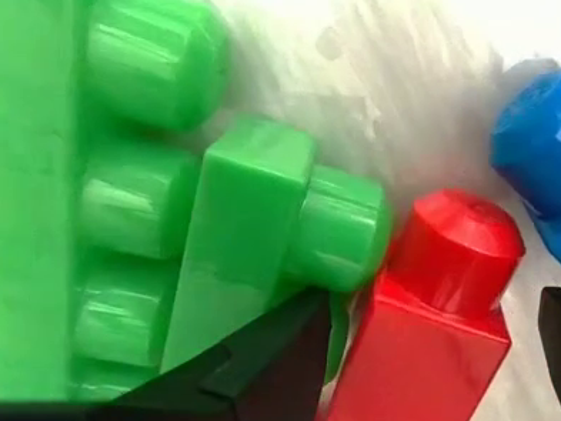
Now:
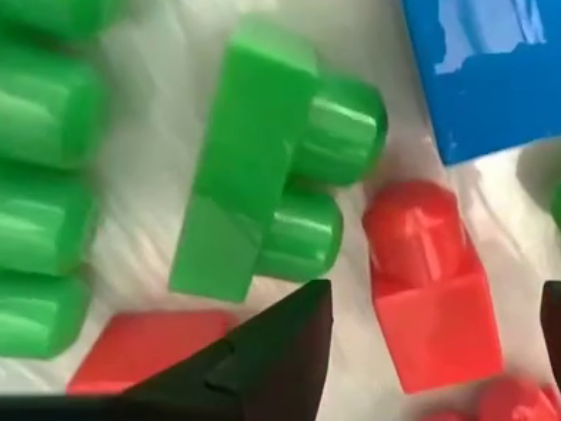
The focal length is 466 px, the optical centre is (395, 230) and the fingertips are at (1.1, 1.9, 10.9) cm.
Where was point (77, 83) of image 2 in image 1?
[178, 173]
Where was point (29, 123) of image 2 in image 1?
[131, 214]
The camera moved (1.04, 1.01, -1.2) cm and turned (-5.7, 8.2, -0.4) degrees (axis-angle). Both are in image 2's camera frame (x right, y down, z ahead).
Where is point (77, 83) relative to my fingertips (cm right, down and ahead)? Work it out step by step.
Match in image 1: (178, 173)
Lens distortion: small
With the camera's turn undone = (178, 173) rotated by (5.7, -8.2, 0.4) degrees = (86, 116)
Disparity in y = 116 - 83 = 33 px
Pixels from centre = 116 - 230 = -114 px
Depth = (focal length * move down - pixels from centre * move ahead) / disparity = (466 * 1.01 - (-114) * (-1.2)) / 33 = (470.66 - 136.8) / 33 = 333.86 / 33 = 10.1 cm
Right of the camera = (x - centre x) * depth / focal length = (77 - 395) * 10.1 / 466 = -6.9 cm
Down from the camera = (y - centre y) * depth / focal length = (83 - 230) * 10.1 / 466 = -3.2 cm
Offset = (right, down, depth) - fingertips = (-6.9, -3.2, 10.1) - (1.1, 1.9, 10.9) = (-8.0, -5.1, -0.8) cm
Between the fingers? no
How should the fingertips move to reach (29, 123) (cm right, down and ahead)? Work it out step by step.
Match in image 1: (131, 214)
Lens distortion: small
With the camera's turn undone = (131, 214) rotated by (5.7, -8.2, 0.4) degrees = (32, 161)
Disparity in y = 161 - 123 = 38 px
Pixels from centre = 161 - 230 = -69 px
Depth = (focal length * move down - pixels from centre * move ahead) / disparity = (466 * 1.01 - (-69) * (-1.2)) / 38 = (470.66 - 82.8) / 38 = 387.86 / 38 = 10.2 cm
Right of the camera = (x - centre x) * depth / focal length = (29 - 395) * 10.2 / 466 = -8.0 cm
Down from the camera = (y - centre y) * depth / focal length = (123 - 230) * 10.2 / 466 = -2.3 cm
Offset = (right, down, depth) - fingertips = (-8.0, -2.3, 10.2) - (1.1, 1.9, 10.9) = (-9.1, -4.2, -0.7) cm
Between the fingers? no
